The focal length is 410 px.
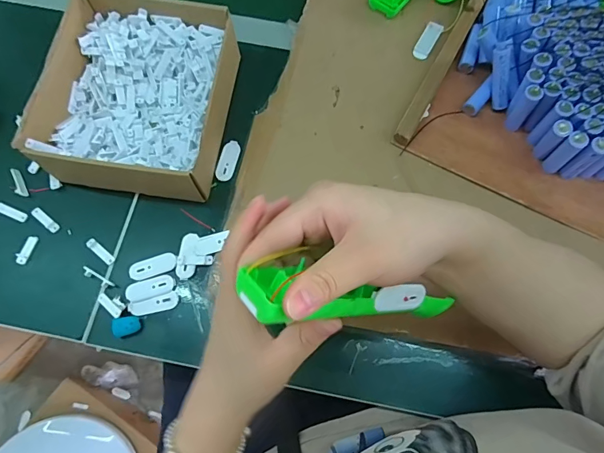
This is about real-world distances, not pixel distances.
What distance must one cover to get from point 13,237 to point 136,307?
0.157 m

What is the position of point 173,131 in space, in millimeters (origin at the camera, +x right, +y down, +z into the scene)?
(-146, -108, 474)

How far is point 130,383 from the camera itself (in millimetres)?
1074

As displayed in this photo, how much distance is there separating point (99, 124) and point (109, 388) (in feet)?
2.721

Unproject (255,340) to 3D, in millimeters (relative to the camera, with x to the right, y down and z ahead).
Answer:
(-29, 73, 261)

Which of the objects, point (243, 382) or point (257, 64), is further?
point (257, 64)

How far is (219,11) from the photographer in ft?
1.529

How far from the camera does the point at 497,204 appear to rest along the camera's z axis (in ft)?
1.461

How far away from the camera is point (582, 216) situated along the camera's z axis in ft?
1.406

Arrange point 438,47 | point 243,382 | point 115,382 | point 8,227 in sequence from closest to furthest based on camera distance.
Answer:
point 243,382 < point 8,227 < point 438,47 < point 115,382

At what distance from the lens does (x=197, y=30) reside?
1.582 ft

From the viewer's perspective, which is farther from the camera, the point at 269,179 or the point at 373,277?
the point at 269,179

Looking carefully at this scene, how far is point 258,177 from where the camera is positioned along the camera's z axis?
18.49 inches

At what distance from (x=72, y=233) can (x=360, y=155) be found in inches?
12.99

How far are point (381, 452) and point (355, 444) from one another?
0.238ft

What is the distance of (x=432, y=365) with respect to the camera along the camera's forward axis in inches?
15.92

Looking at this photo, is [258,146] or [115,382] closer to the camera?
[258,146]

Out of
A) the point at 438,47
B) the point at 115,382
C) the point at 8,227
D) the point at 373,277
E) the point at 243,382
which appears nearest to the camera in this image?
the point at 373,277

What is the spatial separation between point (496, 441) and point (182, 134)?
0.417m

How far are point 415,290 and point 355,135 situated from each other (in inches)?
10.20

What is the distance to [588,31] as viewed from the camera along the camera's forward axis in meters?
0.435

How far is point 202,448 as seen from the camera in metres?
0.276

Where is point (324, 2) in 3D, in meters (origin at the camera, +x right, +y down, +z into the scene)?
(0.030, -0.296, 0.545)
